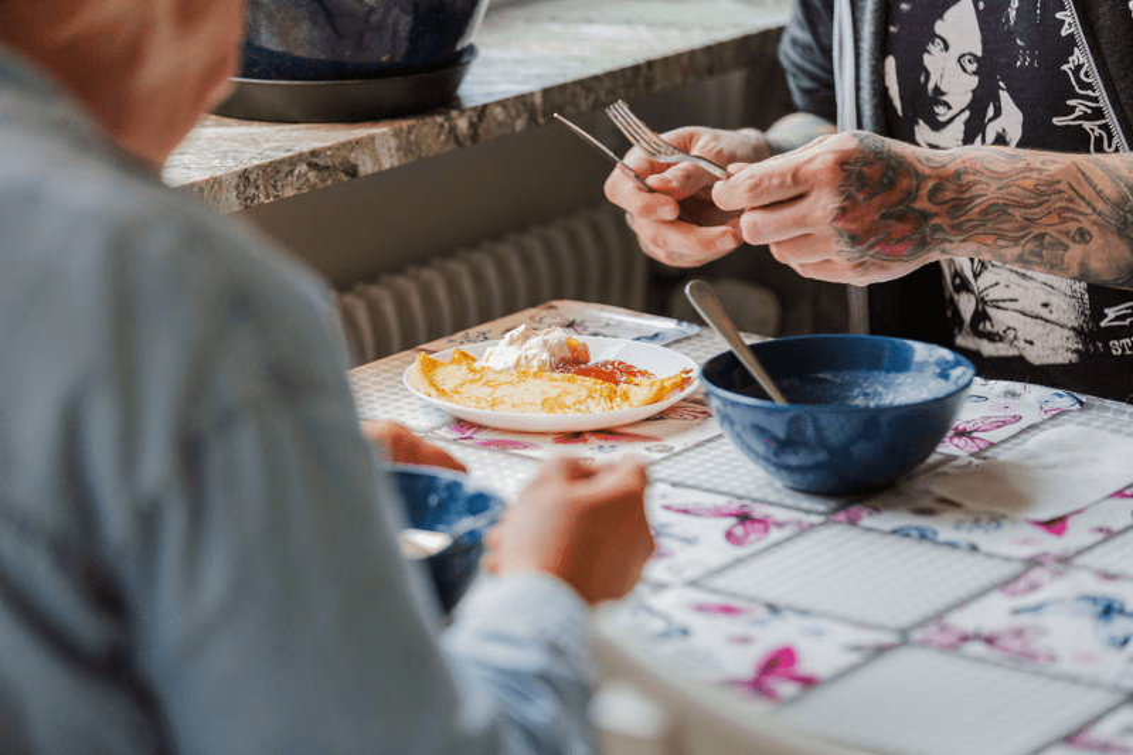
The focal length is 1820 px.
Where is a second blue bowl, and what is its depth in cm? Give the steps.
Pixel: (448, 516)
Edge pixels: (431, 468), (466, 591)
Size in pixels = sqrt((466 - 431)**2 + (591 - 468)**2) = 128 px
Actual size ~ 7.2 cm
Depth = focal length * actual size / size in pixels = 1820 * 7.2 / 128 = 102.4 cm
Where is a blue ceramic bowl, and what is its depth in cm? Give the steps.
Pixel: (840, 408)
Edge pixels: (715, 414), (962, 402)
Size in pixels = sqrt((962 - 715)**2 + (414 - 402)**2) = 247 px
Actual size ~ 15.7 cm
Depth = focal length * actual size / size in pixels = 1820 * 15.7 / 247 = 115.7 cm
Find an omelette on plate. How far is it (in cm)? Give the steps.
Pixel: (534, 388)
Edge pixels: (410, 380), (684, 385)
Size in pixels = sqrt((684 - 410)**2 + (385 - 380)**2) = 274 px
Actual size ~ 20.0 cm
Depth = focal length * actual size / size in pixels = 1820 * 20.0 / 274 = 132.8 cm
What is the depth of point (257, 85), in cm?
173.3
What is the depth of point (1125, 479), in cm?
116.5
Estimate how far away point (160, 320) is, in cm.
70.7
